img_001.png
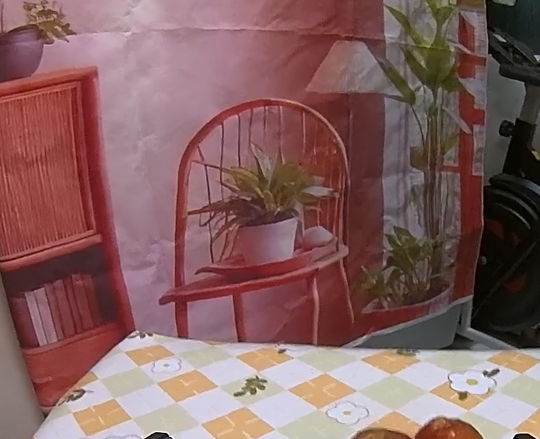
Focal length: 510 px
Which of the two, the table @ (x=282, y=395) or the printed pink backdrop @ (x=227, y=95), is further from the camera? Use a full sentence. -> Checking the table @ (x=282, y=395) against the printed pink backdrop @ (x=227, y=95), the farther from the camera turns out to be the printed pink backdrop.
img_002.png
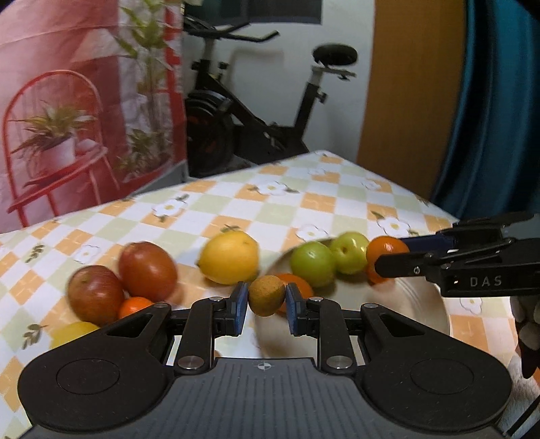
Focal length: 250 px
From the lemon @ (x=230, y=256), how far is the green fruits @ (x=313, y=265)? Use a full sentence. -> Between the lemon @ (x=230, y=256) and the green fruits @ (x=313, y=265), the distance is 0.082 meters.
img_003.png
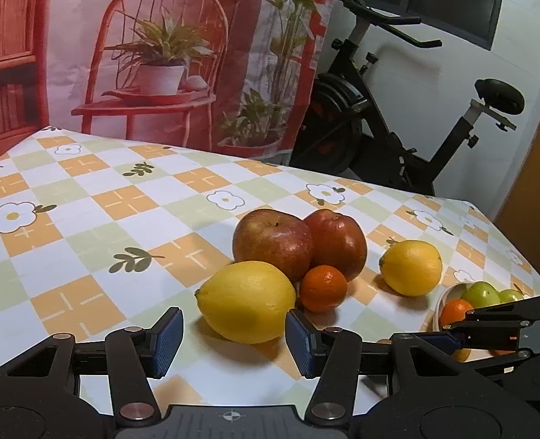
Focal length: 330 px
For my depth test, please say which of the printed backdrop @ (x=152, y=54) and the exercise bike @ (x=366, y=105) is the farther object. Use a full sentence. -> Out of the printed backdrop @ (x=152, y=54) and the exercise bike @ (x=366, y=105), the one further from the camera is the exercise bike.
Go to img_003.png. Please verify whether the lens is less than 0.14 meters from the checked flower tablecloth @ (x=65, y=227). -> No.
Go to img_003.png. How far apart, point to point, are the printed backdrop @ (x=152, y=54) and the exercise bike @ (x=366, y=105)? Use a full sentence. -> From the printed backdrop @ (x=152, y=54) to the exercise bike @ (x=366, y=105) it is 0.897 meters.
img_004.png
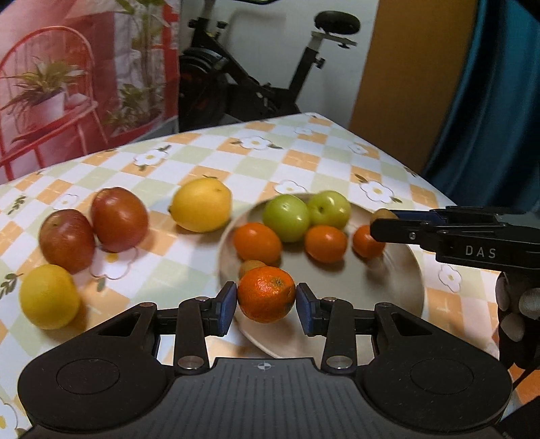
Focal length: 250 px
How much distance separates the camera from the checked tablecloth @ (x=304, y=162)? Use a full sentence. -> The distance from the camera to the checked tablecloth @ (x=304, y=162) comes out to 0.395 meters.
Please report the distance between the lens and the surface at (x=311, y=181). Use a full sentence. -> Seen from the camera, the surface at (x=311, y=181) lies at a depth of 0.357 meters.
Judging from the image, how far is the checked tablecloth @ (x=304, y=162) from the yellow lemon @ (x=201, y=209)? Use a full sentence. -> A string stretched from the checked tablecloth @ (x=304, y=162) to the yellow lemon @ (x=201, y=209) would measure 0.222 meters.
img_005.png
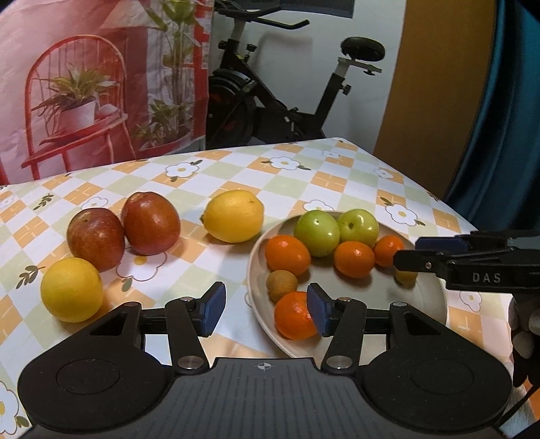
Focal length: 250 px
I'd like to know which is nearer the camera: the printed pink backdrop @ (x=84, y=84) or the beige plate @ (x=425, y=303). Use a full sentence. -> The nearer to the camera, of the printed pink backdrop @ (x=84, y=84) and the beige plate @ (x=425, y=303), is the beige plate.
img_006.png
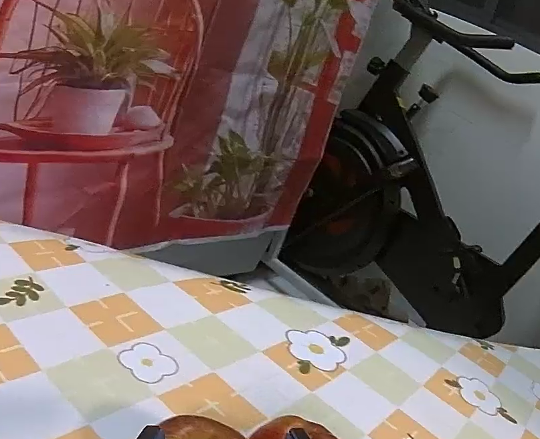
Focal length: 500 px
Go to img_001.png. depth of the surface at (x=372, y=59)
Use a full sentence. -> The camera sees the surface at (x=372, y=59) at a depth of 1.125 meters.
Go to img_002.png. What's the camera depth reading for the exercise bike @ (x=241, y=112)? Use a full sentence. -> The exercise bike @ (x=241, y=112) has a depth from the camera of 1.194 meters.
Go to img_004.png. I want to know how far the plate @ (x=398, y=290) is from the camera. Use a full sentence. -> The distance from the camera to the plate @ (x=398, y=290) comes out to 0.221 meters.
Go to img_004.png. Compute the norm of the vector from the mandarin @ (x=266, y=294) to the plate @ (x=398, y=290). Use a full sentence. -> The distance of the mandarin @ (x=266, y=294) from the plate @ (x=398, y=290) is about 0.155 meters.
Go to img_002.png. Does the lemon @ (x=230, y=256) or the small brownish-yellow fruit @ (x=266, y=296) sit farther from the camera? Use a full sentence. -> Of the lemon @ (x=230, y=256) and the small brownish-yellow fruit @ (x=266, y=296), the camera is farther from the lemon.
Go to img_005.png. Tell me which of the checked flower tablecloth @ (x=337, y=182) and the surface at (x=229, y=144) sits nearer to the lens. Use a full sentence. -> Comparing the checked flower tablecloth @ (x=337, y=182) with the surface at (x=229, y=144), the nearer to the camera is the checked flower tablecloth @ (x=337, y=182).
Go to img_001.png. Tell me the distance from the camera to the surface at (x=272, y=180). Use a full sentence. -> The depth of the surface at (x=272, y=180) is 1.048 meters.
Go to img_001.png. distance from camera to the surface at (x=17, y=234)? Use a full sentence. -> The picture puts the surface at (x=17, y=234) at a depth of 0.786 meters.
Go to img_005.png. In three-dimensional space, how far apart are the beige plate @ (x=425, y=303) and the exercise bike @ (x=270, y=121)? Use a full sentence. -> Between the beige plate @ (x=425, y=303) and the exercise bike @ (x=270, y=121), the distance is 1.202 meters.
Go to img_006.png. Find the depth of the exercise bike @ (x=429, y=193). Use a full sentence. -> From the lens, the exercise bike @ (x=429, y=193) is about 1.279 meters away.
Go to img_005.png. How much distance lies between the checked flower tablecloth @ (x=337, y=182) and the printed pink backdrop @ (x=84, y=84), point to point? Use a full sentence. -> As the crow flies, the checked flower tablecloth @ (x=337, y=182) to the printed pink backdrop @ (x=84, y=84) is 0.828 meters.
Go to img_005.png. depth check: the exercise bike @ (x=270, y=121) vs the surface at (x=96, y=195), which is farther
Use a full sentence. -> Of the exercise bike @ (x=270, y=121) and the surface at (x=96, y=195), the one sitting further away is the exercise bike @ (x=270, y=121).
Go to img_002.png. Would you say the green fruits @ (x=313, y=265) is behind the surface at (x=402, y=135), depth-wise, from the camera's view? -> No.
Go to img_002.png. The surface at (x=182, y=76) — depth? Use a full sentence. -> The surface at (x=182, y=76) lies at roughly 1.157 meters from the camera.
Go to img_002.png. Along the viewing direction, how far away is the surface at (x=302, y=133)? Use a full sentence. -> From where the picture was taken, the surface at (x=302, y=133) is about 1.154 meters away.
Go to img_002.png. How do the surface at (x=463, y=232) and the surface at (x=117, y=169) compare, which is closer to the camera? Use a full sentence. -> Of the surface at (x=463, y=232) and the surface at (x=117, y=169), the one in front from the camera's view is the surface at (x=463, y=232).
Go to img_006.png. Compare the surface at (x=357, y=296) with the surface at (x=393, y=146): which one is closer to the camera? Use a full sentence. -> Of the surface at (x=357, y=296) and the surface at (x=393, y=146), nearest the camera position is the surface at (x=393, y=146).
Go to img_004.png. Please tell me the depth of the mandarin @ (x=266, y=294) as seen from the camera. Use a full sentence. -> The distance between the lens and the mandarin @ (x=266, y=294) is 0.145 meters.
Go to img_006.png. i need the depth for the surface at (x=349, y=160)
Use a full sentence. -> Measured from the camera, the surface at (x=349, y=160) is 1.394 meters away.
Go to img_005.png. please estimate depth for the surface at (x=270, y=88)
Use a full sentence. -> The estimated depth of the surface at (x=270, y=88) from the camera is 1.368 meters.
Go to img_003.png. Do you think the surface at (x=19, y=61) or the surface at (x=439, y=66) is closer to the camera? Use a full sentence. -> When the surface at (x=19, y=61) and the surface at (x=439, y=66) are compared by distance to the camera, the closer is the surface at (x=19, y=61).
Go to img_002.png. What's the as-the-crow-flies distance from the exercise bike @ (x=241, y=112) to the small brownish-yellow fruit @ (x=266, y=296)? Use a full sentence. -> From the exercise bike @ (x=241, y=112) to the small brownish-yellow fruit @ (x=266, y=296) it is 1.226 meters.
